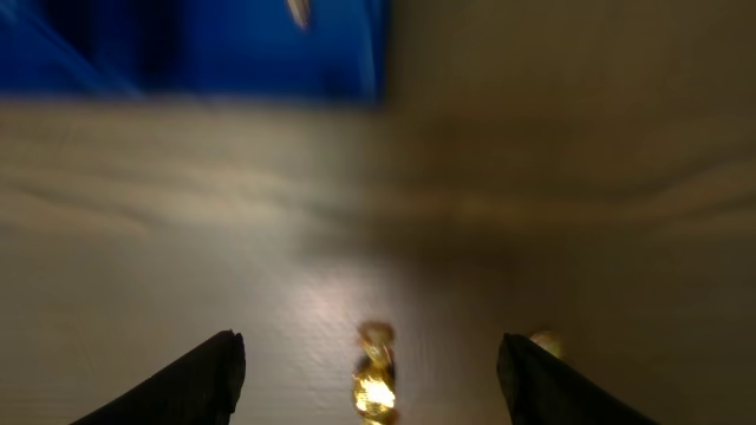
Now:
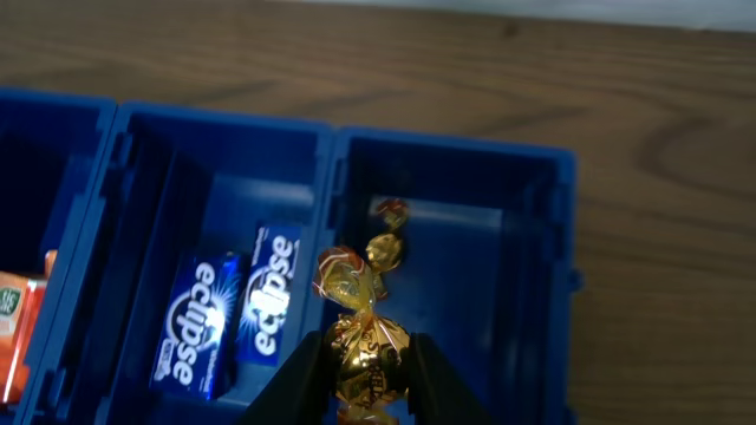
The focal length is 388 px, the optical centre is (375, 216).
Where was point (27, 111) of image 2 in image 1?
out of view
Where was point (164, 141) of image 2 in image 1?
out of view
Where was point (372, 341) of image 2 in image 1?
moved
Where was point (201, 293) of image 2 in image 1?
out of view
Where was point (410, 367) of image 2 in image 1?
on the gripper
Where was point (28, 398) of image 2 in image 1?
out of view
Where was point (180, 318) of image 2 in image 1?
out of view
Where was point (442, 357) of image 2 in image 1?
on the gripper
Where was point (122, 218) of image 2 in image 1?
out of view
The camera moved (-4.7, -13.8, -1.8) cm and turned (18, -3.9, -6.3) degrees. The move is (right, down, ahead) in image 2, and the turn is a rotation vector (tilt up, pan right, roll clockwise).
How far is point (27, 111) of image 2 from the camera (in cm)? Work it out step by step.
Match in image 1: out of view, so can't triangulate
Estimated depth ≈ 19.1 cm
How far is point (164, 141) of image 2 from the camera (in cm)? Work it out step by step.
Match in image 1: out of view, so can't triangulate
Estimated depth ≈ 19.9 cm
